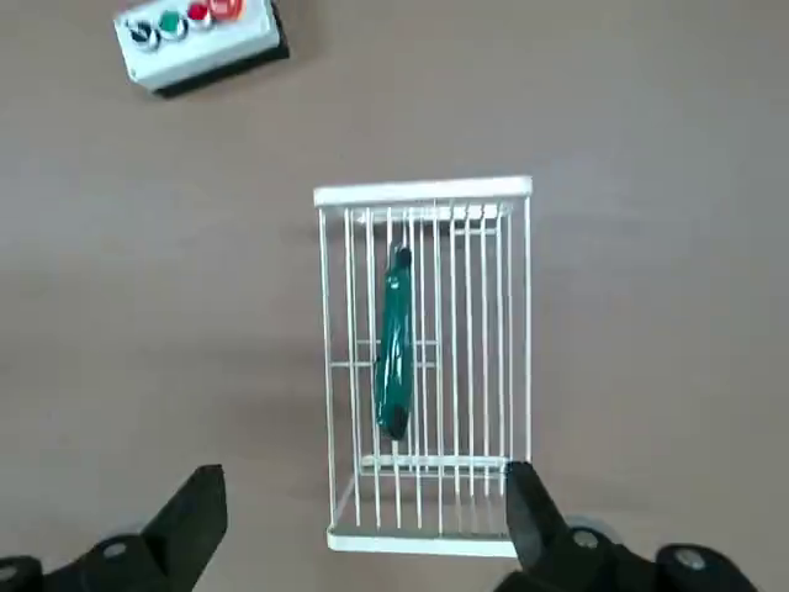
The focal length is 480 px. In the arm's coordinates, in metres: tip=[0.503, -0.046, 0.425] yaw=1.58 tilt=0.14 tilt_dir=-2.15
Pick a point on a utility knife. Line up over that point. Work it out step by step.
Utility knife: at (396, 344)
Where the gripper would land: (431, 330)
Gap right in the image: about -0.025 m
Gap up in the image: about 0.001 m
Image right, in the arm's axes = (cos(yaw), sin(yaw)) = (cos(1.58), sin(1.58)) = (-0.009, 1.000)
Image up, in the arm's axes = (-sin(yaw), cos(yaw)) = (-1.000, -0.009)
Move = gap right * image right + gap up * image up = -0.025 * (-0.009, 1.000) + 0.001 * (-1.000, -0.009) = (-0.001, -0.025) m
Goal = tip + move = (0.503, -0.046) + (-0.001, -0.025) = (0.502, -0.071) m
Length of the move = sqrt((-0.001)^2 + (-0.025)^2) = 0.025 m
Lined up before moving (within 0.02 m)? 0.025 >= 0.02, so no
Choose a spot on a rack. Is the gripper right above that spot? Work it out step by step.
Rack: at (517, 320)
Where the gripper would land: (431, 330)
Gap right in the image: about 0.099 m
Gap up in the image: about 0.013 m
Image right, in the arm's axes = (cos(yaw), sin(yaw)) = (cos(1.58), sin(1.58)) = (-0.009, 1.000)
Image up, in the arm's axes = (-sin(yaw), cos(yaw)) = (-1.000, -0.009)
Move = gap right * image right + gap up * image up = 0.099 * (-0.009, 1.000) + 0.013 * (-1.000, -0.009) = (-0.014, 0.099) m
Goal = tip + move = (0.503, -0.046) + (-0.014, 0.099) = (0.489, 0.053) m
Length of the move = sqrt((-0.014)^2 + 0.099^2) = 0.100 m
Lined up (within 0.02 m)? 0.100 >= 0.02, so no
